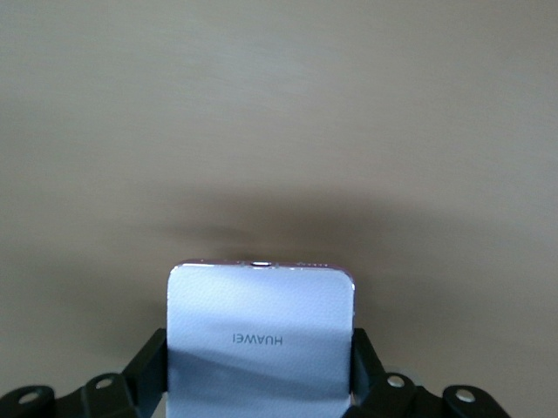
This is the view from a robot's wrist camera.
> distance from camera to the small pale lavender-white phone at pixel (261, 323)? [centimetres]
12.8
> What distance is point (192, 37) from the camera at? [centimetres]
17.7
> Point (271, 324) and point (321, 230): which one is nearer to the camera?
point (271, 324)
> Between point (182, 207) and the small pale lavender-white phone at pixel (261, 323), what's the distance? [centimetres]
9.6
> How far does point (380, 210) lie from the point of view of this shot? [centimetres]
19.3
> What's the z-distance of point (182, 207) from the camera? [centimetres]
19.7
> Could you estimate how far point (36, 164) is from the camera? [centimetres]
19.4
